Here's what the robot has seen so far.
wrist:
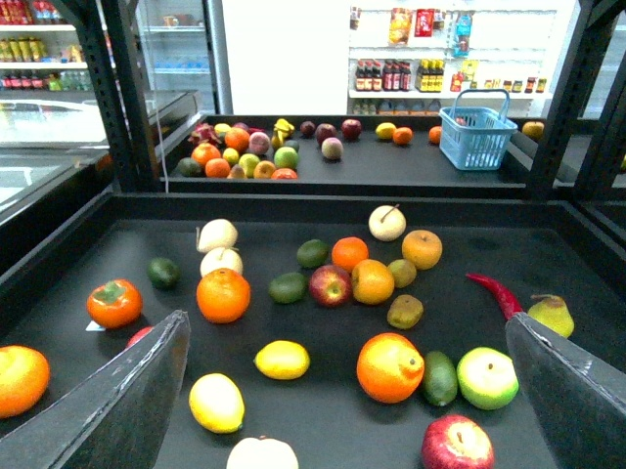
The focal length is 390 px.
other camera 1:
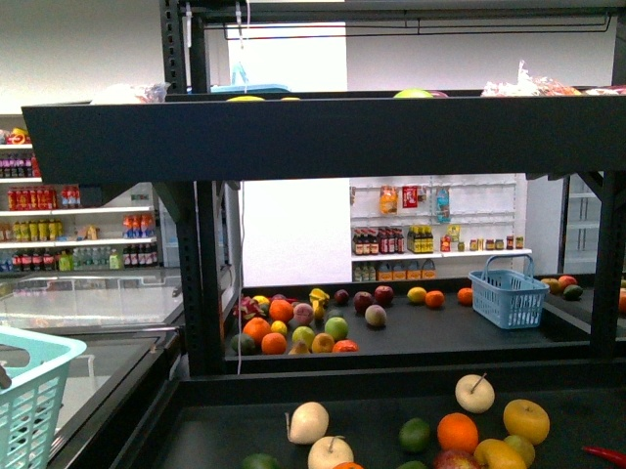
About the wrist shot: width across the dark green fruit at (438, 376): 46mm
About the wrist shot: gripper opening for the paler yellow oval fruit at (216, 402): 74mm
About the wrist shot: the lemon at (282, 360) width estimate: 59mm
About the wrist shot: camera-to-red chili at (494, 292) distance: 757mm
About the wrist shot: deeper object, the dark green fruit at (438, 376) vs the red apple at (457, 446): The dark green fruit
